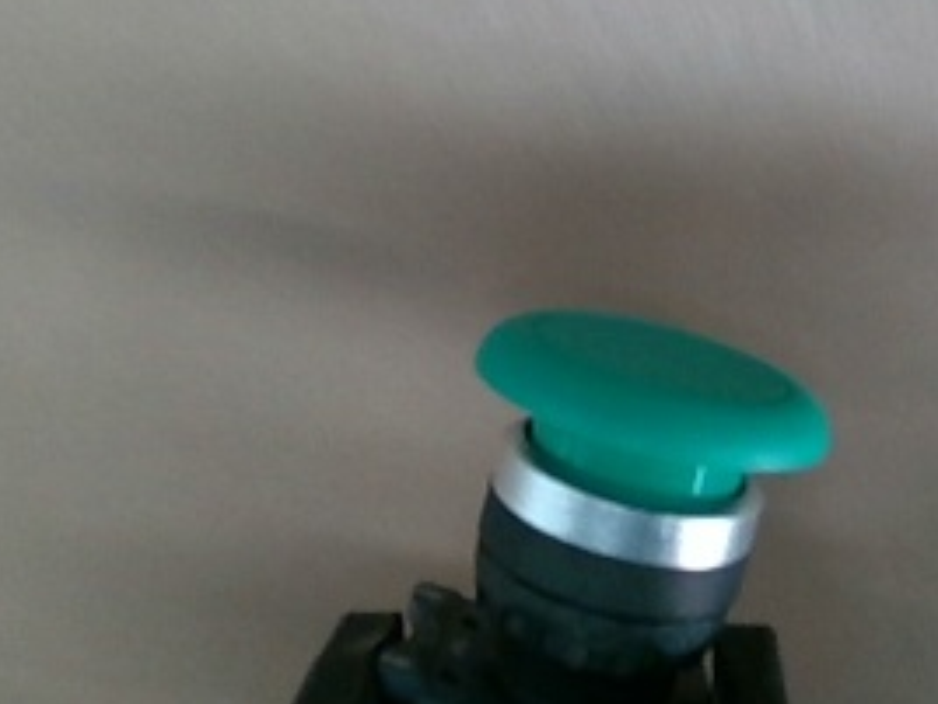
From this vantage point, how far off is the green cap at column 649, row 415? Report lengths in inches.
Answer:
5.5 in
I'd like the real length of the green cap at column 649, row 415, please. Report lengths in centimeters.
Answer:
3.8 cm
